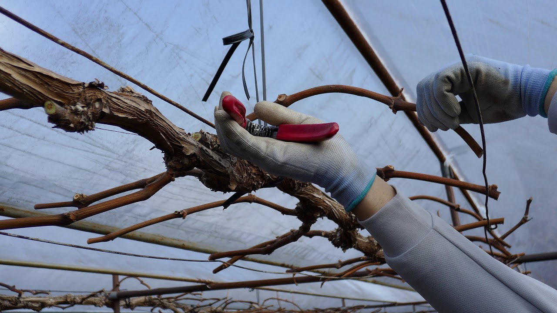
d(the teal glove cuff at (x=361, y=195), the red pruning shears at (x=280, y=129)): 5.1 in
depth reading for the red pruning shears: 30.2 in
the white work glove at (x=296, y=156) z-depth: 28.7 in
